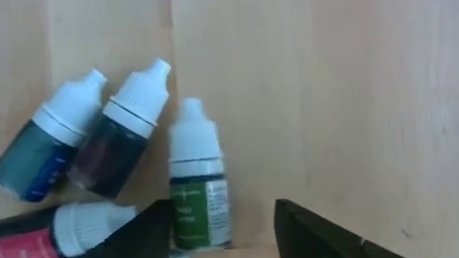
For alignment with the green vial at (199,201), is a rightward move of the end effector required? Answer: No.
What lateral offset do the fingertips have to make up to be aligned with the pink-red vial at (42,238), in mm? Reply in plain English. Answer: Centering the tool tip on the pink-red vial at (42,238) calls for a sideways translation of 59 millimetres left.
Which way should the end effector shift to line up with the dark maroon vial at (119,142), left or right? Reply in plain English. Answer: Compared with the jaws, the dark maroon vial at (119,142) is off to the left.
